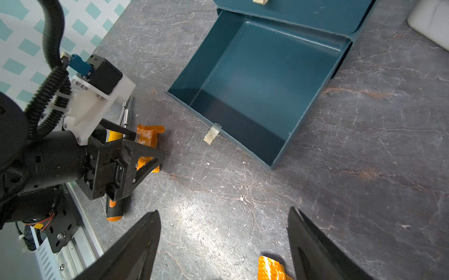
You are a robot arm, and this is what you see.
How far would my fingertips travel in a straight line to get to the orange cookie at column 269, row 267? No need to be exact. Tell me briefly.
Answer:
Something like 14 cm.
